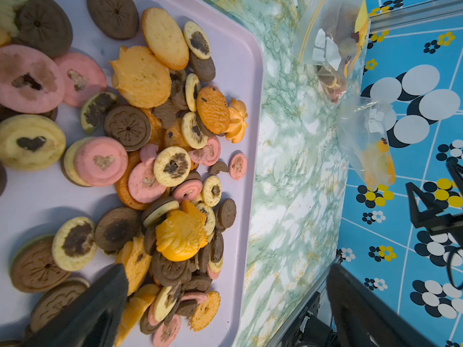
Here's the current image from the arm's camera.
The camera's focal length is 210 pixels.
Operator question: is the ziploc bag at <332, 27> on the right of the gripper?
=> yes
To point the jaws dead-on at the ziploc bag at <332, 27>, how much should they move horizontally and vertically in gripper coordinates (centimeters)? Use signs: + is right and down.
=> (19, -12)
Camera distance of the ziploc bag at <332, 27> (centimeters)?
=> 35
